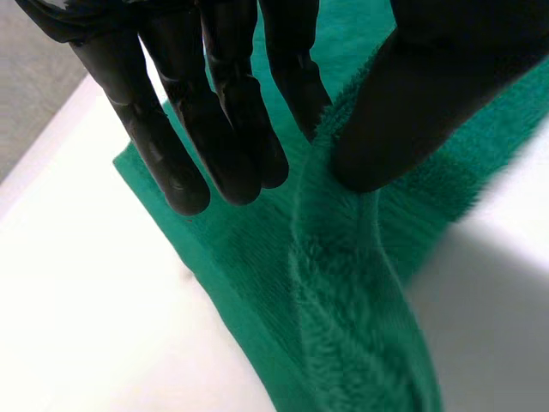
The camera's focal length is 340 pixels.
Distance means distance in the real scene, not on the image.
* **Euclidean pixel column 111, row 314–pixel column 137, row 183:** 119 mm
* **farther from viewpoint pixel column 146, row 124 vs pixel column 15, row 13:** Pixel column 15, row 13
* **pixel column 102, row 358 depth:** 253 mm
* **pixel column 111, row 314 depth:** 265 mm
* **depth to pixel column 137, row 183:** 315 mm
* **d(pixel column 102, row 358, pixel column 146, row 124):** 210 mm
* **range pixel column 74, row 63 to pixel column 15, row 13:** 98 mm
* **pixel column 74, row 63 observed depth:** 600 mm
